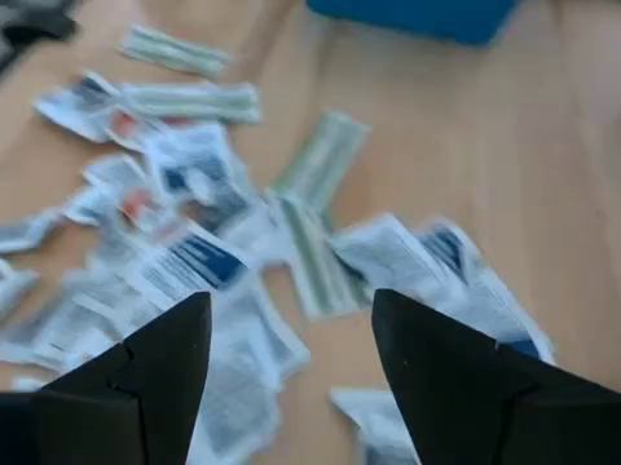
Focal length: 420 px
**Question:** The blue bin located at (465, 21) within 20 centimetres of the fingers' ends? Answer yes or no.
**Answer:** No

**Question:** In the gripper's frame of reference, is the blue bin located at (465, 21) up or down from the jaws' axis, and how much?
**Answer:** Up: 10.0 centimetres

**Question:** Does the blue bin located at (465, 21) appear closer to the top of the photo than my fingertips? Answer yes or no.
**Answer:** Yes

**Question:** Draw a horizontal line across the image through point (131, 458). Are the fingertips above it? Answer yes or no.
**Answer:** Yes

